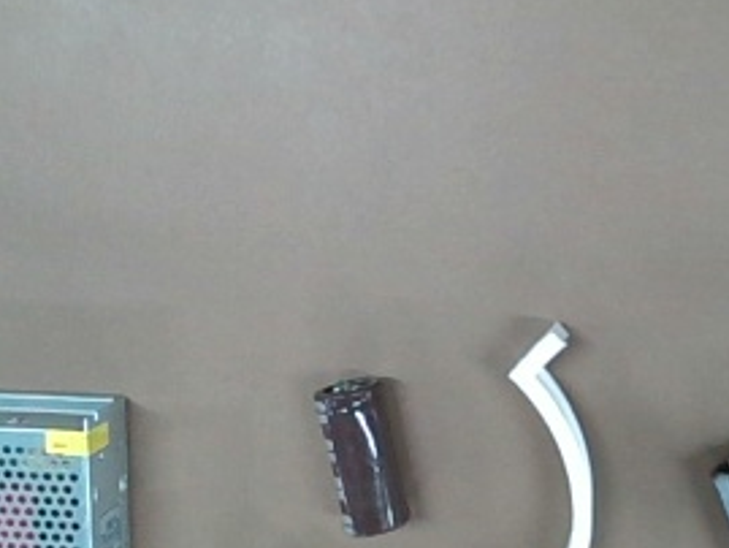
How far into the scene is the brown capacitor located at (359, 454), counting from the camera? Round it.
44 cm
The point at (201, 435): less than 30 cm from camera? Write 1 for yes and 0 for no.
0
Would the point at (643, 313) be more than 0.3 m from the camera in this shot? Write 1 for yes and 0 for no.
1
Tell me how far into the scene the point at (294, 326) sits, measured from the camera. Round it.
46 cm
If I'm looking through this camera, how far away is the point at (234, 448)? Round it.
48 cm
